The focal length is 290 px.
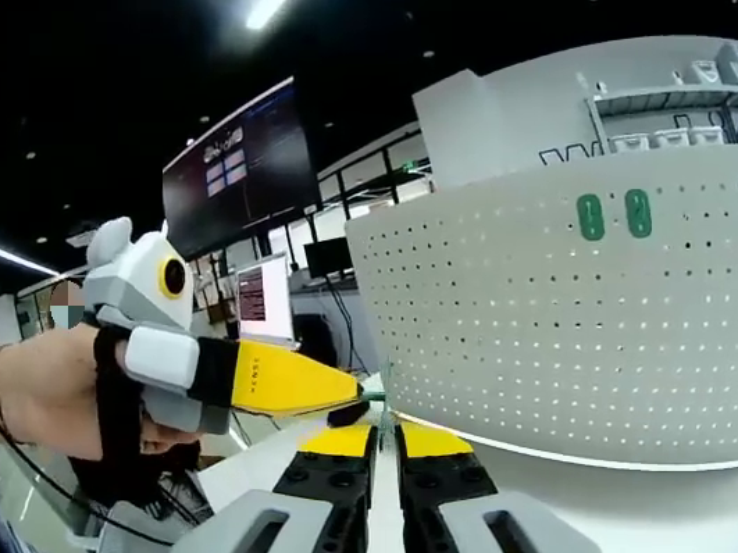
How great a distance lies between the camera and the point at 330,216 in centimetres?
522.2

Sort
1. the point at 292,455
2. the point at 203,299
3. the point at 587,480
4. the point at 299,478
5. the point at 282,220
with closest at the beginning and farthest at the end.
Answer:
the point at 299,478 < the point at 587,480 < the point at 292,455 < the point at 282,220 < the point at 203,299

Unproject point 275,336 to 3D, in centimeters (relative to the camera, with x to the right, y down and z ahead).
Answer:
(-25.7, 16.5, 77.1)

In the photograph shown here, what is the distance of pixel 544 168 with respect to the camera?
242 mm

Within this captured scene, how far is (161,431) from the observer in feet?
0.41

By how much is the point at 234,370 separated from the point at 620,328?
1.066ft

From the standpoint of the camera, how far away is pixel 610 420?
0.23m

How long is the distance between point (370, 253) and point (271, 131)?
0.41m

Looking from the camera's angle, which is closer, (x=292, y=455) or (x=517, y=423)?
(x=517, y=423)

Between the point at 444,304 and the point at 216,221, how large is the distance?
64.2 centimetres

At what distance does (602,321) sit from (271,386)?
30.3 cm

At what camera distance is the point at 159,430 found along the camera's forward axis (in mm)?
125

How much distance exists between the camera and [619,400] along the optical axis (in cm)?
21.7

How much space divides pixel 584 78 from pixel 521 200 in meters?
2.12

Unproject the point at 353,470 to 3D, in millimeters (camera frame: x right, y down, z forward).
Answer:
(-5, 55, 70)

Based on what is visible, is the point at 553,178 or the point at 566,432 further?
the point at 566,432

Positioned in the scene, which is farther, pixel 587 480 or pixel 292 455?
pixel 292 455

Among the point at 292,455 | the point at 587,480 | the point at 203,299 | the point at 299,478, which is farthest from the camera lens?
the point at 203,299

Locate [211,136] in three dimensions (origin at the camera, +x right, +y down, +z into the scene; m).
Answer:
(-0.442, -0.393, 0.673)

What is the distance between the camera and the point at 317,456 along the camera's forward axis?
7.7cm

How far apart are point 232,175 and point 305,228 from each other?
5000mm

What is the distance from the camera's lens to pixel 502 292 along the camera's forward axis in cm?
31.3

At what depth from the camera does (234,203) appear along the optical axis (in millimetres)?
678
